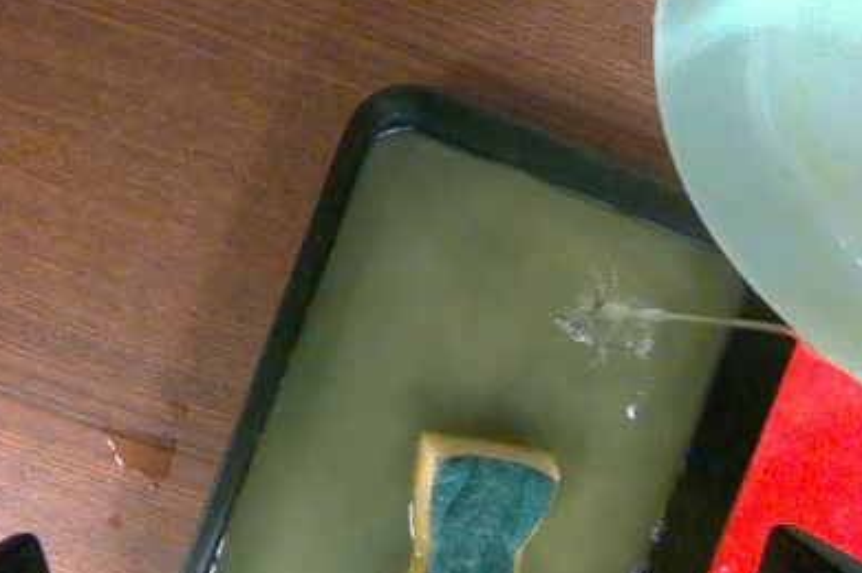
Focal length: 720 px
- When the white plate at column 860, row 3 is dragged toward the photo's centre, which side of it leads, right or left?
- left
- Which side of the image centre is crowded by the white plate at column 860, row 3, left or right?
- right
